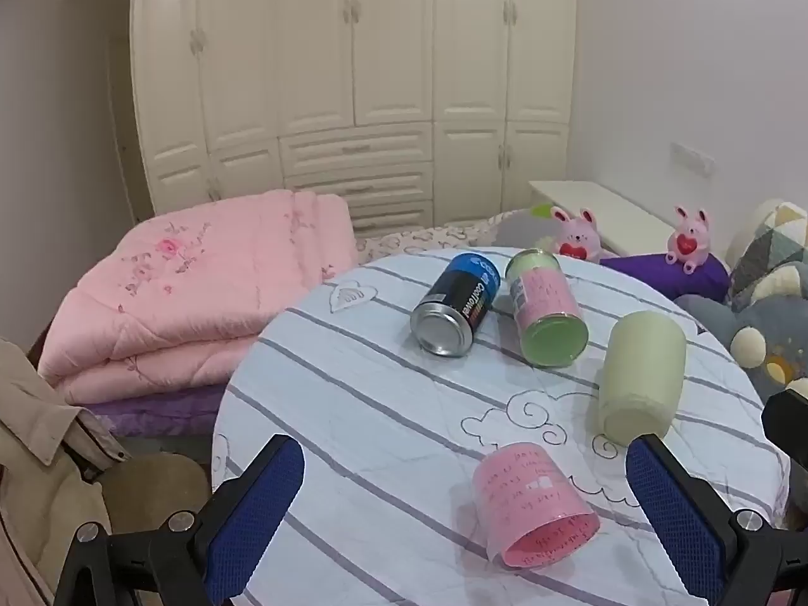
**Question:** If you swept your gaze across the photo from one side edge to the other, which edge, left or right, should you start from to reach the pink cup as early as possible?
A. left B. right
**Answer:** B

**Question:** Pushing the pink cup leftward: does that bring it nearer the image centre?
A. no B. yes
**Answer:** B

